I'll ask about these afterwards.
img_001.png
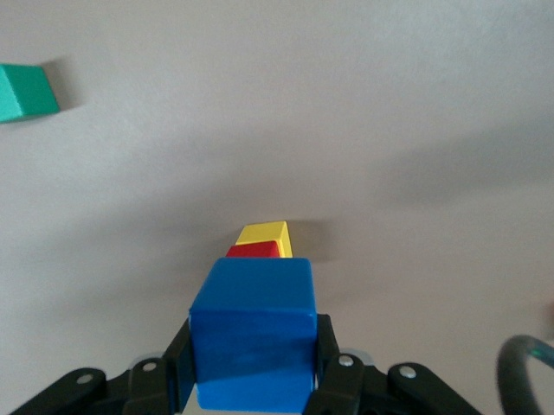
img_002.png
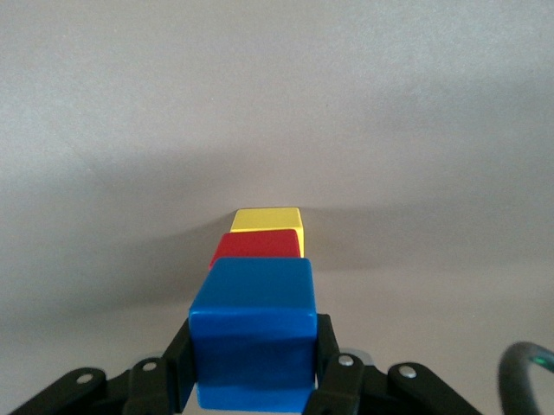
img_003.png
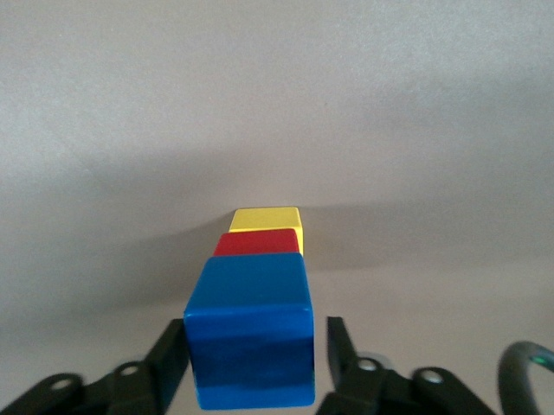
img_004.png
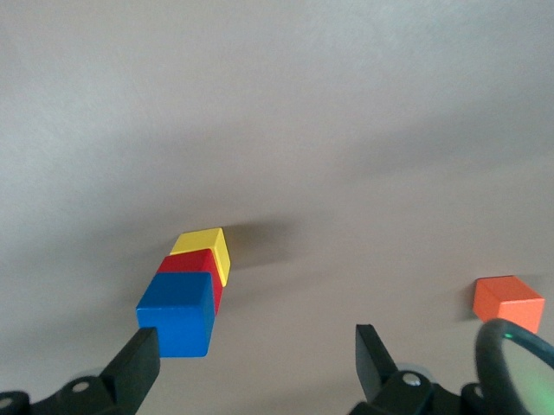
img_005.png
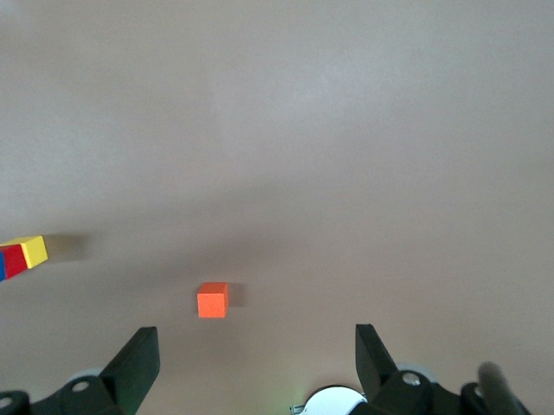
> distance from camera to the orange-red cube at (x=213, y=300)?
~0.622 m.
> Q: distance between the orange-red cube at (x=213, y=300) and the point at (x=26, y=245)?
~0.354 m.
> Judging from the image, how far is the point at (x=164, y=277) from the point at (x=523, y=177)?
~0.711 m.
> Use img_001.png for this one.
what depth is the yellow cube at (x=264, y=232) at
~0.359 m.
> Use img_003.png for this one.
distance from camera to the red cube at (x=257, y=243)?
~0.197 m.
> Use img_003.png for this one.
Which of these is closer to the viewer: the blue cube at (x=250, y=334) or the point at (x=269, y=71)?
The blue cube at (x=250, y=334).
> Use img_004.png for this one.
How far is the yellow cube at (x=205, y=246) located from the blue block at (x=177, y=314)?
~0.100 m.
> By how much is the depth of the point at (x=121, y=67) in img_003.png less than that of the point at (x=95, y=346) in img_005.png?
0.464 m.
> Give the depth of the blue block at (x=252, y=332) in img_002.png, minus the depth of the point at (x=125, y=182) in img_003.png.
-0.128 m.
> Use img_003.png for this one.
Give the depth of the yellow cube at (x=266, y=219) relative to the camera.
~0.239 m.
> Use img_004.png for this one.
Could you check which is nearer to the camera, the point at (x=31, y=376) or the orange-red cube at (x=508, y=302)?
The orange-red cube at (x=508, y=302).
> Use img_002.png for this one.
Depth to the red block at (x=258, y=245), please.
~0.198 m.
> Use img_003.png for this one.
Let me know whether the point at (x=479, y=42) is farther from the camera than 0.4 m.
No.
